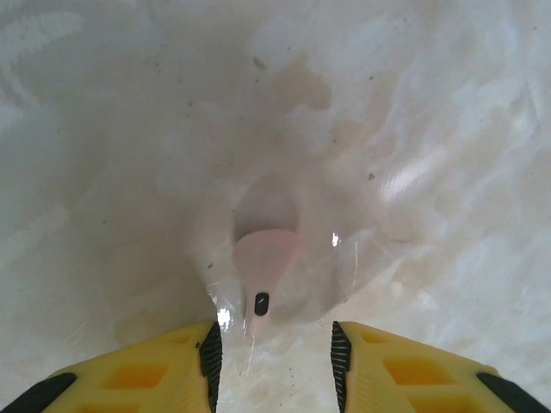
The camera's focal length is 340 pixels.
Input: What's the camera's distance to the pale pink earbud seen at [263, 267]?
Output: 0.089 m
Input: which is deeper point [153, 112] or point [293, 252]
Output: point [293, 252]
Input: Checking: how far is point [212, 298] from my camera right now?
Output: 0.088 m
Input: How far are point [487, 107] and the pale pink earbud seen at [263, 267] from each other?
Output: 0.072 m
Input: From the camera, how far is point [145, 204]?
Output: 0.075 m
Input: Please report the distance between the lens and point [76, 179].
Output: 0.069 m
